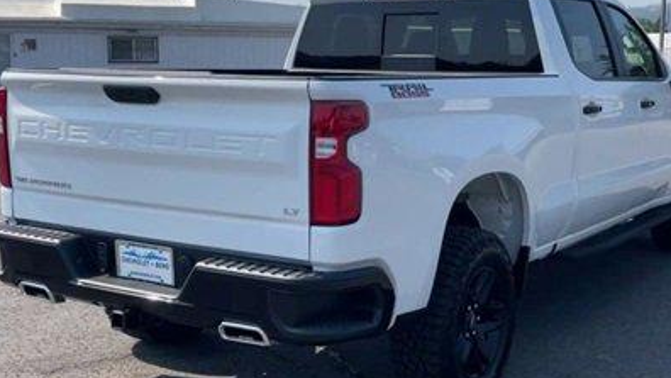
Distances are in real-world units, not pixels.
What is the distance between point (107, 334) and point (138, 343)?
0.87ft

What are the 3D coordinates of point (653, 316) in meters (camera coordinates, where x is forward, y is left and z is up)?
(6.12, -1.99, -0.79)

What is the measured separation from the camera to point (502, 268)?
4615 millimetres

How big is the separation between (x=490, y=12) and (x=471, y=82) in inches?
54.5

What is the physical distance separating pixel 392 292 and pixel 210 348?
6.00 feet

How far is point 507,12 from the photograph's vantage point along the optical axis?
5.59 meters

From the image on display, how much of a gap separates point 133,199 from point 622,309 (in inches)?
137

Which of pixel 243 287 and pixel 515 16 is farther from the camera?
pixel 515 16

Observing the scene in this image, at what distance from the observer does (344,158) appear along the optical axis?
3.66m

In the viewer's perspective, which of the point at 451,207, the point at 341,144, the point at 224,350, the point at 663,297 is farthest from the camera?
the point at 663,297

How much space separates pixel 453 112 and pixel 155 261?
1428mm

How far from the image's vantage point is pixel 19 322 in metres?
5.85

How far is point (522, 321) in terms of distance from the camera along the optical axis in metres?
6.01

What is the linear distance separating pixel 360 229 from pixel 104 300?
119 cm

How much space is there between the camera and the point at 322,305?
12.3 ft

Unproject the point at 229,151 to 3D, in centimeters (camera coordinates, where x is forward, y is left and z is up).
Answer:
(386, 41, 15)

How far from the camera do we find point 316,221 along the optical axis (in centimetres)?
370

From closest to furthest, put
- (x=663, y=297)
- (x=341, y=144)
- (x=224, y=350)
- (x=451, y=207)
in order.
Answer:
1. (x=341, y=144)
2. (x=451, y=207)
3. (x=224, y=350)
4. (x=663, y=297)

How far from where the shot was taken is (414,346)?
13.9 ft

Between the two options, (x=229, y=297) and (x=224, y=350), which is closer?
(x=229, y=297)

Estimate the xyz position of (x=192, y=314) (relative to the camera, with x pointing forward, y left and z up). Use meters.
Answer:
(3.92, 0.57, -0.50)

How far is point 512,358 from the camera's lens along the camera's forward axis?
17.4ft

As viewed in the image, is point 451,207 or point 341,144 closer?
point 341,144
